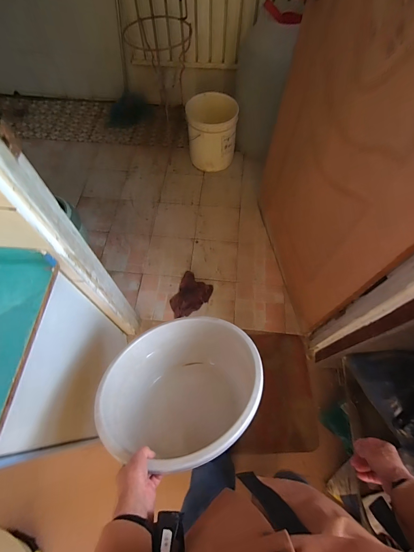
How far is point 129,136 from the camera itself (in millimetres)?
1928

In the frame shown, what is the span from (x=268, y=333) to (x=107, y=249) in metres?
0.97

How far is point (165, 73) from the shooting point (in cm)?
146.4

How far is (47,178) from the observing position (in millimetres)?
1658

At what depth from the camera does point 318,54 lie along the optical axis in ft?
2.74

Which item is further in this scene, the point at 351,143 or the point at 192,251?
the point at 192,251

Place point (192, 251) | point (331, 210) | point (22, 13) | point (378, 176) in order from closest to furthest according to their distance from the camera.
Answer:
point (378, 176) → point (331, 210) → point (192, 251) → point (22, 13)

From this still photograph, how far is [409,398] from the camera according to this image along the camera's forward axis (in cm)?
79.7

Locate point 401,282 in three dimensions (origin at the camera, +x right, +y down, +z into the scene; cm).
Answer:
(49.1, 1.6, 69.0)

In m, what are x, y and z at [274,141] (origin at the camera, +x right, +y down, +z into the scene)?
(0.302, -0.607, 1.233)

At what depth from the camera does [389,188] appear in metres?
0.64

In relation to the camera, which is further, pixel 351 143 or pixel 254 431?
pixel 254 431

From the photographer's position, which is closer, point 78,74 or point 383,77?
point 383,77

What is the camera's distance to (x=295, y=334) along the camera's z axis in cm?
126.7

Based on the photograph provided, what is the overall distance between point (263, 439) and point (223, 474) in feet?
1.25

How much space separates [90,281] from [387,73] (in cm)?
88.6

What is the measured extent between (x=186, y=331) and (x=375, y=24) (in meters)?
0.85

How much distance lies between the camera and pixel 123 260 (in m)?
1.48

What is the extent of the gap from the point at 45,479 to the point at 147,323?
0.69m

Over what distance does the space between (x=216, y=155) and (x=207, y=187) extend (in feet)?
0.62

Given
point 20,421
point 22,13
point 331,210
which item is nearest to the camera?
point 20,421

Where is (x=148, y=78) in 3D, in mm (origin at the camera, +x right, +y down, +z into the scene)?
(-383, -1302, 1806)

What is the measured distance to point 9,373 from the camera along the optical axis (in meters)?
0.54
